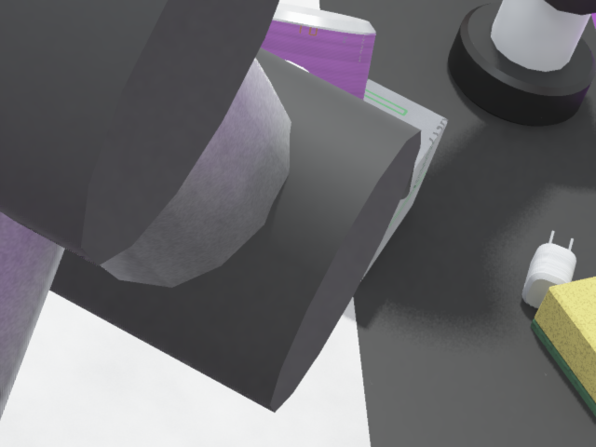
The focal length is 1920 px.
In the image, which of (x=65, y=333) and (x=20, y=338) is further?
(x=65, y=333)

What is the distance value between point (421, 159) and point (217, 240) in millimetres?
548

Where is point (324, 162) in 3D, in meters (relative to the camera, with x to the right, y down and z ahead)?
(0.008, -0.019, 0.612)

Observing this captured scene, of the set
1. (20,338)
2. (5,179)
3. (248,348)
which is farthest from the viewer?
(248,348)

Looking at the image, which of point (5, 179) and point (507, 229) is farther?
point (507, 229)

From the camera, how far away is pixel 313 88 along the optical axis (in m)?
0.638

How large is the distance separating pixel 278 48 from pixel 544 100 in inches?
17.17

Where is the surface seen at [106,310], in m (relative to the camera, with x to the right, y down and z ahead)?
(-0.064, 0.029, 0.641)

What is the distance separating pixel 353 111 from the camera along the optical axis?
2.080 feet

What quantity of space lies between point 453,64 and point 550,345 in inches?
9.84

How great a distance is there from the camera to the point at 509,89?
1.278 metres

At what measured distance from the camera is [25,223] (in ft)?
1.473

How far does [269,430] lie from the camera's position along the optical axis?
1042mm

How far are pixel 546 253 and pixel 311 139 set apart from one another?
1.875ft

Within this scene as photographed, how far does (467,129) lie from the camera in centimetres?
128.0

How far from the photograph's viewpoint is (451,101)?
129.8 centimetres

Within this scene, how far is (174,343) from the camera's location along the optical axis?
63.6 centimetres

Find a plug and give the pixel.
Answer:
(548,271)
